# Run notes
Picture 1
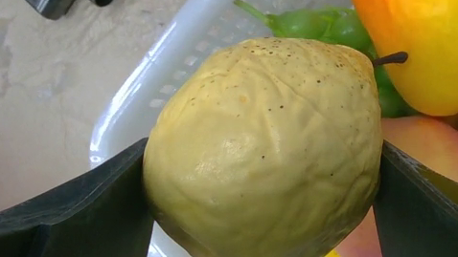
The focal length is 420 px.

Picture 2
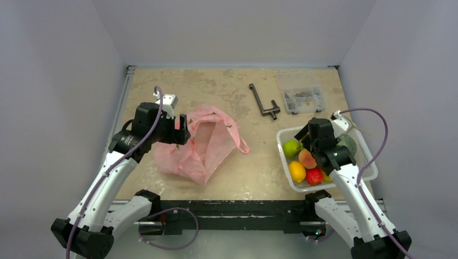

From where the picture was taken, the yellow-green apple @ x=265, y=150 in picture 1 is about 10.1cm away.
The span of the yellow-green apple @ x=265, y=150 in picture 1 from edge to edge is 7.8cm.
